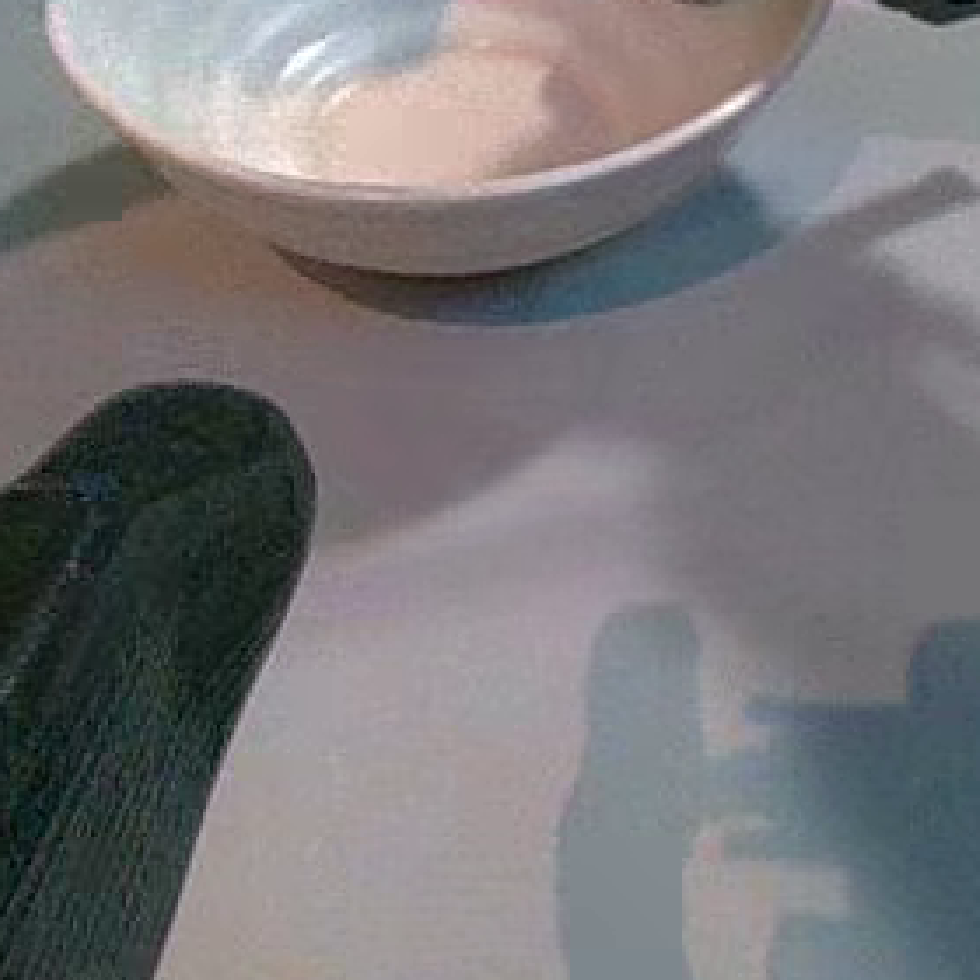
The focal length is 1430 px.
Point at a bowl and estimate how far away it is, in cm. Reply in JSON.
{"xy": [439, 1], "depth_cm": 35.9}
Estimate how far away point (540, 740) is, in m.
0.23
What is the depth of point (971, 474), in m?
0.26
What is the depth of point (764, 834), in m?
0.21
